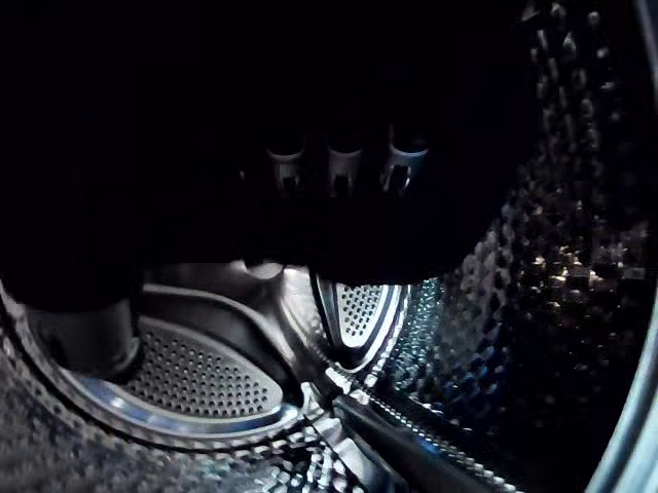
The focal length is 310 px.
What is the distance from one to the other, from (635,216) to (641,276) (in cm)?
2.7

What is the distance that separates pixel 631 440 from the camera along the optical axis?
8.5cm

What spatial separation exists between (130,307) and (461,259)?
96 mm

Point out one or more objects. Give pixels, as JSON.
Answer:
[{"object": "ribbed paddle", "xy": [354, 314]}, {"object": "drum", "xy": [494, 308]}]

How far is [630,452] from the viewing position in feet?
0.268

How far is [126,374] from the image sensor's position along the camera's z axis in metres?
0.092

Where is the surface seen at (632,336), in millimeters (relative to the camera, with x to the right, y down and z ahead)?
(130, 31, 126)

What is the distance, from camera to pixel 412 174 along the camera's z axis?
79mm

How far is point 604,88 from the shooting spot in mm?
139

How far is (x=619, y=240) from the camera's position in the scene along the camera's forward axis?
141mm

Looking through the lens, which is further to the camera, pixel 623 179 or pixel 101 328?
pixel 623 179

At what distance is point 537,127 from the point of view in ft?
0.597

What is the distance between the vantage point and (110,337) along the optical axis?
7.7 cm

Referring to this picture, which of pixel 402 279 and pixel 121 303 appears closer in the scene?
pixel 121 303

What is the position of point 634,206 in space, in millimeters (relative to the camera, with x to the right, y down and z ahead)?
(137, -24, 131)

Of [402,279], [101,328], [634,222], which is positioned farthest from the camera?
[634,222]

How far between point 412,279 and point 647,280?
0.341 feet

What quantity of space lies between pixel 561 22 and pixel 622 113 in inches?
2.13
